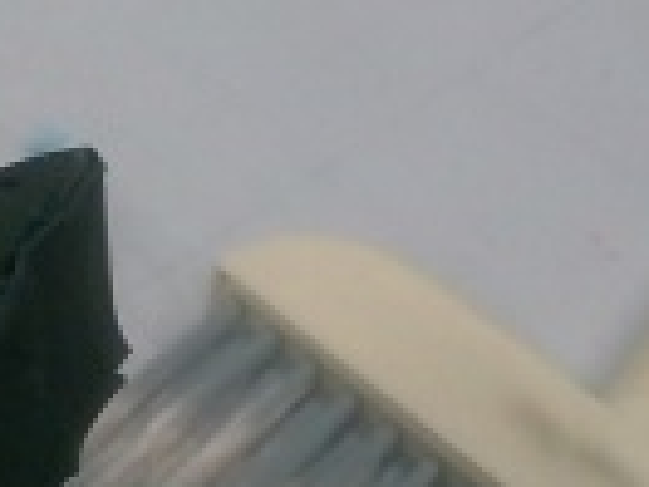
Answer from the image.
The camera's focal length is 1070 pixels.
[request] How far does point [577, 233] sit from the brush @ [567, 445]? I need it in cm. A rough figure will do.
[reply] 9
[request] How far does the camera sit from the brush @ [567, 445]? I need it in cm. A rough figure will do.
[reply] 19
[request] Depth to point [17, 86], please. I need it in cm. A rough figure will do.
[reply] 26
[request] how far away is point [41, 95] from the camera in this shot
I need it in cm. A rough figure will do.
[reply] 26
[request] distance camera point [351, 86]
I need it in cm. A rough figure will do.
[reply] 29
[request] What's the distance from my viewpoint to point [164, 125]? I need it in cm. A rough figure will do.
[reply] 27
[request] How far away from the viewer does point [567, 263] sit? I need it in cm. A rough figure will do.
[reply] 26
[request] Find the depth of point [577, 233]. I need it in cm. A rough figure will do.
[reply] 27
